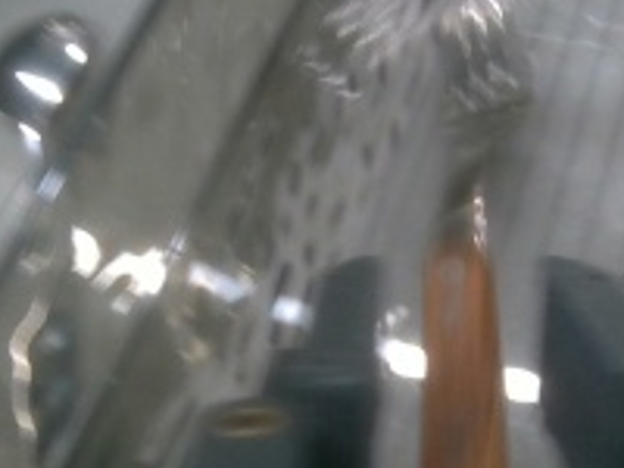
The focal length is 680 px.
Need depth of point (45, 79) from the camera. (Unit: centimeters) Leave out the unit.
24.6
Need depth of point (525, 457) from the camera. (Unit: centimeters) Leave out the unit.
15.3
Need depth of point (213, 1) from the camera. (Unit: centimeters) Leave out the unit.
15.4
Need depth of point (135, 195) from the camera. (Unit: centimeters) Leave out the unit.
14.6
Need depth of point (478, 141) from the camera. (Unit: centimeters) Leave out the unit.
19.1
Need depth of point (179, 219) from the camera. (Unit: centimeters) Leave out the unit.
16.2
